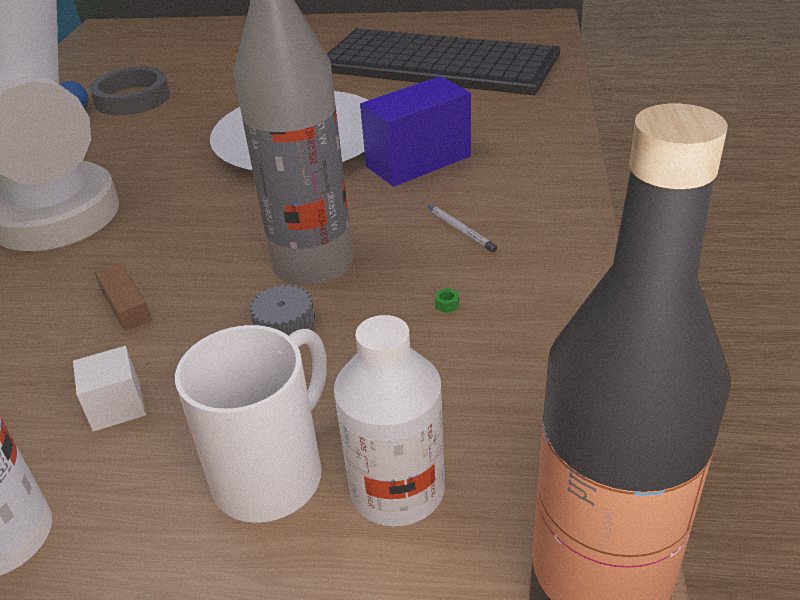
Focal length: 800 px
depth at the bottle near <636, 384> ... 12 inches
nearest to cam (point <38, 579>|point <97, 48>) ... point <38, 579>
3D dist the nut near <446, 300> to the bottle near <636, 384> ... 15 inches
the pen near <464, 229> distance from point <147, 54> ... 26 inches
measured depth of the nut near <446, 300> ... 27 inches
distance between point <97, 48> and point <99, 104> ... 9 inches
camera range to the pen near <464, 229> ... 30 inches
